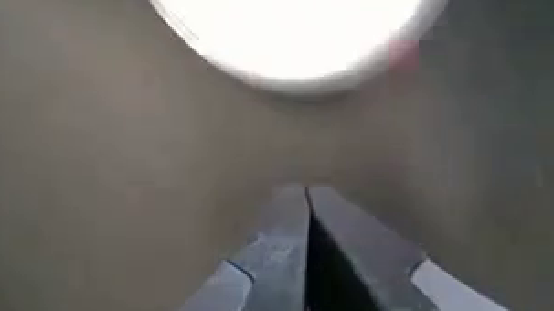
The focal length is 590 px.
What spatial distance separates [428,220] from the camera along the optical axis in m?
0.193

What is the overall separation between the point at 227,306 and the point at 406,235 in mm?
138

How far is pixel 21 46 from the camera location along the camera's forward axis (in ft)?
0.690

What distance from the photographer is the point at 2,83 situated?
211 millimetres

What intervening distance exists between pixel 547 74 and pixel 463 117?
3.0 centimetres

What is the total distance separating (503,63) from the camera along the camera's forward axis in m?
0.191

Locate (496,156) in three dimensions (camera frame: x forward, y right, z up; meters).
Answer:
(0.191, 0.069, 0.000)

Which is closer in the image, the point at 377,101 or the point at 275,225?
the point at 275,225

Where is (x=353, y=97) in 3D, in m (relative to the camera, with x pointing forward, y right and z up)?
(0.196, 0.025, 0.019)

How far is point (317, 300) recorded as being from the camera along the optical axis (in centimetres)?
9.2

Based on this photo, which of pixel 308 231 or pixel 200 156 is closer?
pixel 308 231

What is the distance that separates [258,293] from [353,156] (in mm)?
132

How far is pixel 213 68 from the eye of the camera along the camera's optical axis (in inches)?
7.95

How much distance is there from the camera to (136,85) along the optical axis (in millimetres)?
205

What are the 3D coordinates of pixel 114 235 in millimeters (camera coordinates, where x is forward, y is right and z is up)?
(200, -55, -26)

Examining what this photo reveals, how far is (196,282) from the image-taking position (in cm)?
19.8

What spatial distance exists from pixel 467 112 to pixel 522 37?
0.030 m

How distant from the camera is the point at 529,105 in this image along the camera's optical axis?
0.190 m

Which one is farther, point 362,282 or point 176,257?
point 176,257

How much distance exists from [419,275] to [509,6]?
14.6 centimetres

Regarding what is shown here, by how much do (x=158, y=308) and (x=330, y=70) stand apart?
0.096 m
